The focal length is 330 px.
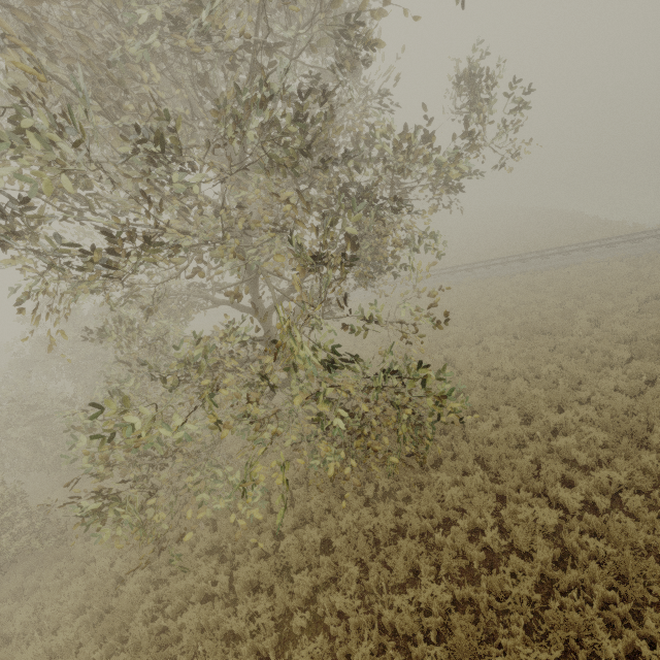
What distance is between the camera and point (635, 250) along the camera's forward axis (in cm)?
2020

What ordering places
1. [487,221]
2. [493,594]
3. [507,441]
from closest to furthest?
[493,594], [507,441], [487,221]

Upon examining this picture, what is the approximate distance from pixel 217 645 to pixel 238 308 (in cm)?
813

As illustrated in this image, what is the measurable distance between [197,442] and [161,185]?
7321 millimetres

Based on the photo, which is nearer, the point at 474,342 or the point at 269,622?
the point at 269,622

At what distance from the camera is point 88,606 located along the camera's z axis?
8719 millimetres

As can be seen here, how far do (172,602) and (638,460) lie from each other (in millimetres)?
11650

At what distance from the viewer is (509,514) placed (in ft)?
25.2

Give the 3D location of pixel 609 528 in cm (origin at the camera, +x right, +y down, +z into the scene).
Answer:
(550, 390, 648)

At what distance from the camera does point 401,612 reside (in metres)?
6.64

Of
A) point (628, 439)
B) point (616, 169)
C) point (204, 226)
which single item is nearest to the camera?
point (204, 226)

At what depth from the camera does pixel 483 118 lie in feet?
26.0

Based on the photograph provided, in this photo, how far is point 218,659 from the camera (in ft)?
21.5

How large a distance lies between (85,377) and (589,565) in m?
21.2

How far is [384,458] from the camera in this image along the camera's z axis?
22.5 ft

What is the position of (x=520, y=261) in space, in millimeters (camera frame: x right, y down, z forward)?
(13865, -4997, 24047)

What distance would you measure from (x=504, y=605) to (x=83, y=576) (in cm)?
1067

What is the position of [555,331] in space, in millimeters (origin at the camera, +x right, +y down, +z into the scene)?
(9671, 66, 14164)

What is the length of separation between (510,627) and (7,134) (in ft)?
31.1

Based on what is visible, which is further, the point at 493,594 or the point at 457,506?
the point at 457,506

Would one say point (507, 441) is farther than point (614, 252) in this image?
No

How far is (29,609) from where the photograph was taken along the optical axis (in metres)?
8.84
